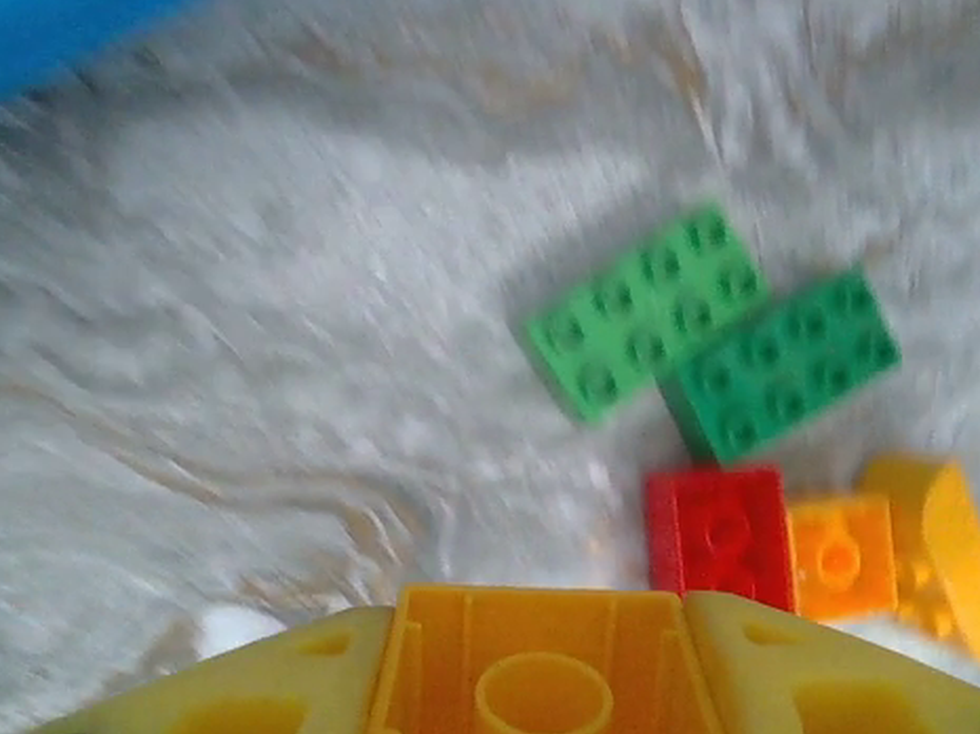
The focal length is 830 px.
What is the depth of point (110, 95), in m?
0.21
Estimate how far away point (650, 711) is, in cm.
8.9
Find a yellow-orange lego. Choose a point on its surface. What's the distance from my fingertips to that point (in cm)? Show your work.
Where the fingertips would meet: pixel (536, 650), depth: about 9.3 cm
Yellow-orange lego: pixel (839, 532), depth: about 22.8 cm
Forward = object depth - fingertip depth = 22.8 - 9.3 = 13.5 cm
Right of the fingertips: about 8.6 cm
Down from the fingertips: about 1.9 cm
Total distance = sqrt(forward^2 + right^2 + down^2) = sqrt(13.5^2 + 8.6^2 + 1.9^2) = 16.1 cm
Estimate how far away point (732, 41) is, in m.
0.25
